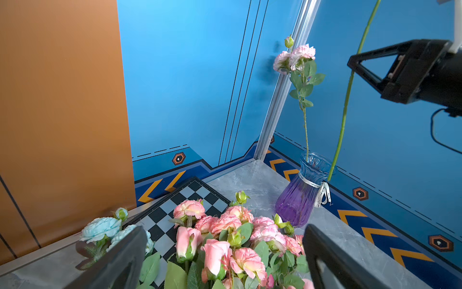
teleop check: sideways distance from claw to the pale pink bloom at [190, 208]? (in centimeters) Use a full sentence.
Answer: The lateral move that lines the hand up with the pale pink bloom at [190, 208] is 8.6cm left.
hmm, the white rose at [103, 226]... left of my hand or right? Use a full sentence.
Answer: Relative to the gripper, the white rose at [103, 226] is on the left.
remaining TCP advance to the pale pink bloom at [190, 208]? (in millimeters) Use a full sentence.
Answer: In the pointing direction, the distance still to close between the jaws and the pale pink bloom at [190, 208] is 217mm.
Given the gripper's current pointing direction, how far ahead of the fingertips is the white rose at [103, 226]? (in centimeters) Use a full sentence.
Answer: Looking down the gripper's axis, the fingertips are behind the white rose at [103, 226] by 14.7cm.
